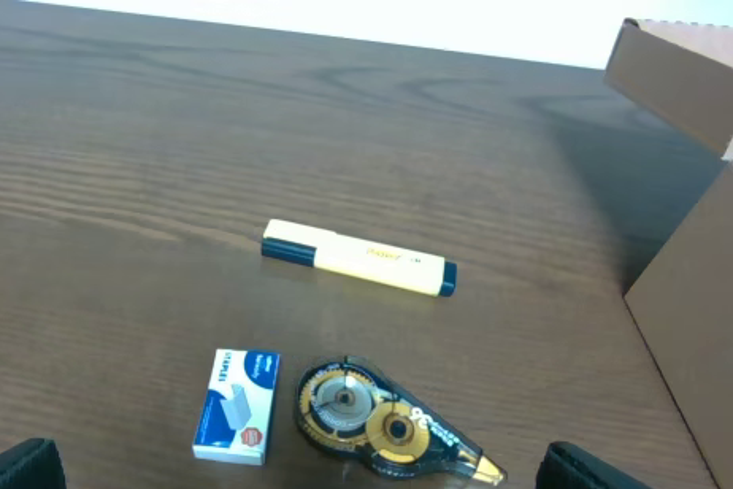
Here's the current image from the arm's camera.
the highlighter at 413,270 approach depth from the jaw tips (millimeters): 204
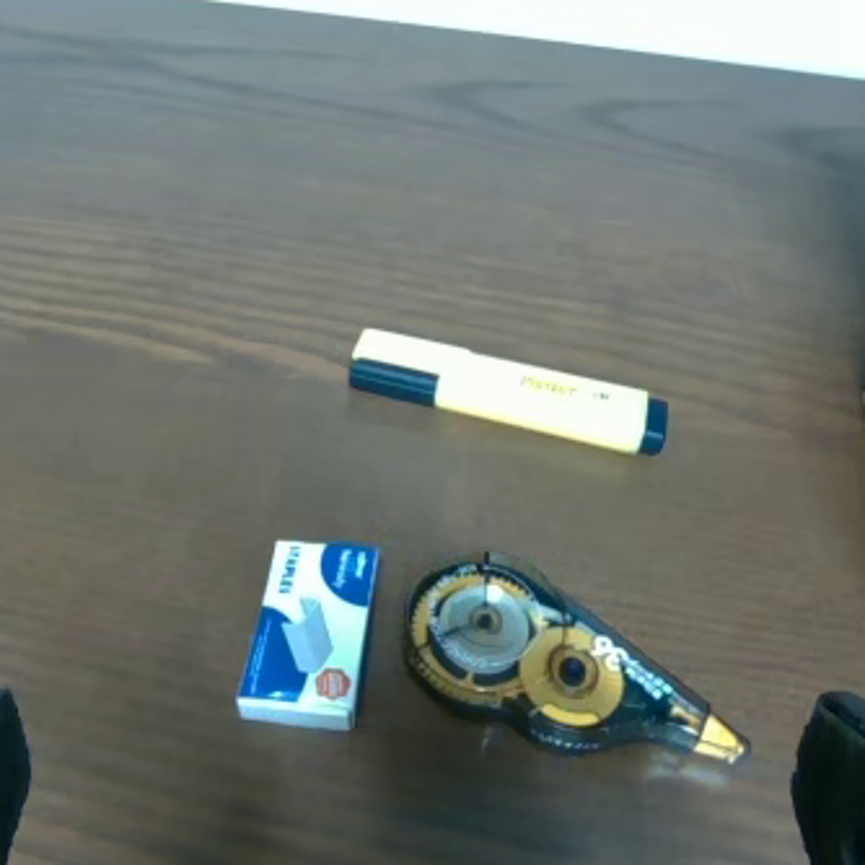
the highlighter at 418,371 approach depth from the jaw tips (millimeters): 217
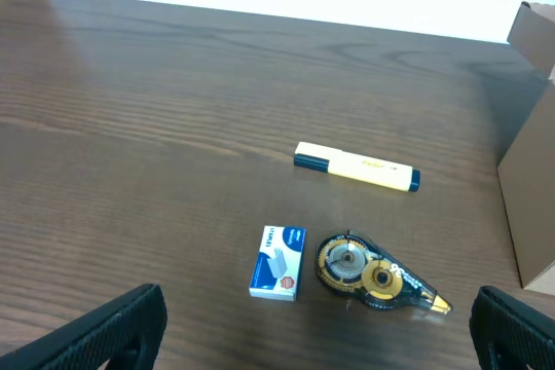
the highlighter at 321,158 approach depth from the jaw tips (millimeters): 217
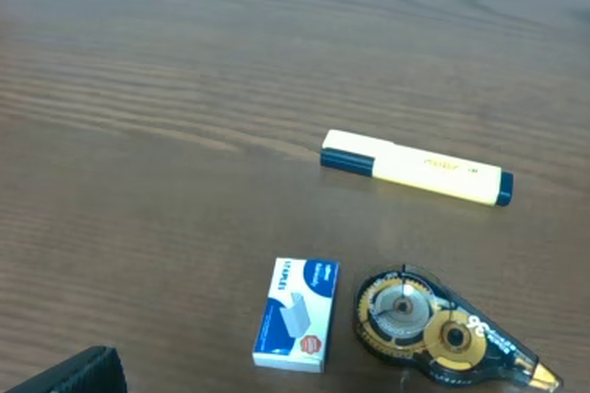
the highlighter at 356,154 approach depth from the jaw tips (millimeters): 217
